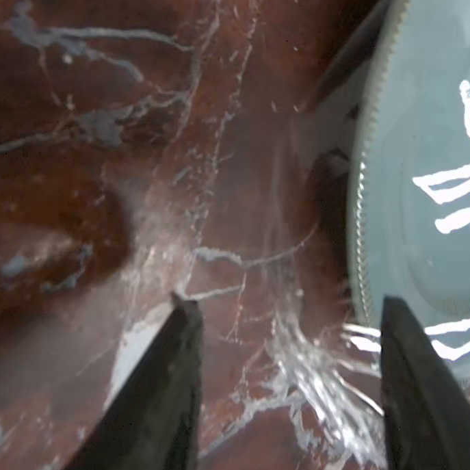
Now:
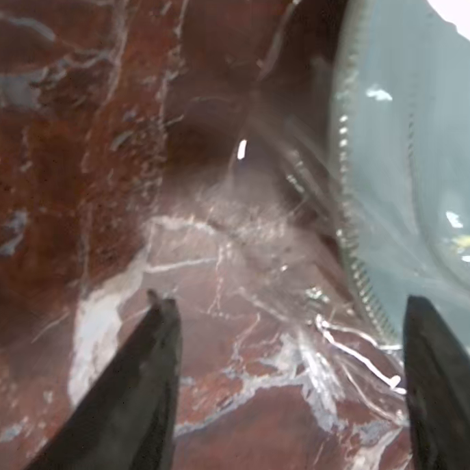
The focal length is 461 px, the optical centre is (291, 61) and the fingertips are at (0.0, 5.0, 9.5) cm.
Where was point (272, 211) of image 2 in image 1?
[289, 243]
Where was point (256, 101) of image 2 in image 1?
[289, 143]
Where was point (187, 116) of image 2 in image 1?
[235, 154]
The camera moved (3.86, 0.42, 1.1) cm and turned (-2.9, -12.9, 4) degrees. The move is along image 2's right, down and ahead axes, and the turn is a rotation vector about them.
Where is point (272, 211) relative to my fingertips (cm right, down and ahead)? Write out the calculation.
Match in image 1: (289, 243)
Lens distortion: small
Corrected for the turn = (289, 243) rotated by (2.9, 12.9, -4) degrees = (406, 217)
Shift in x = 406 - 272 = 134 px
Pixels from centre = 406 - 291 = 115 px
Depth = (focal length * move right - pixels from centre * move ahead) / shift = (461 * 3.86 - 115 * 1.1) / 134 = (1779.46 - 126.5) / 134 = 1652.96 / 134 = 12.3 cm
Right of the camera: about -0.5 cm
Down from the camera: about 3.7 cm
From the fingertips = (right, down, depth) - fingertips = (-0.5, 3.7, 12.3) - (0.0, 5.0, 9.5) = (-0.5, -1.3, 2.8) cm
Would closing now pinch that exact spot? no
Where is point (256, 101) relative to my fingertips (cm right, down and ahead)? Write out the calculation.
Match in image 1: (289, 143)
Lens distortion: small
Corrected for the turn = (289, 143) rotated by (2.9, 12.9, -4) degrees = (399, 117)
Shift in x = 399 - 256 = 143 px
Pixels from centre = 399 - 291 = 108 px
Depth = (focal length * move right - pixels from centre * move ahead) / shift = (461 * 3.86 - 108 * 1.1) / 143 = (1779.46 - 118.8) / 143 = 1660.66 / 143 = 11.6 cm
Right of the camera = (x - centre x) * depth / focal length = (256 - 291) * 11.6 / 461 = -0.9 cm
Down from the camera = (y - centre y) * depth / focal length = (101 - 61) * 11.6 / 461 = 1.0 cm
From the fingertips = (right, down, depth) - fingertips = (-0.9, 1.0, 11.6) - (0.0, 5.0, 9.5) = (-0.9, -4.0, 2.1) cm
Would closing now pinch that exact spot? no
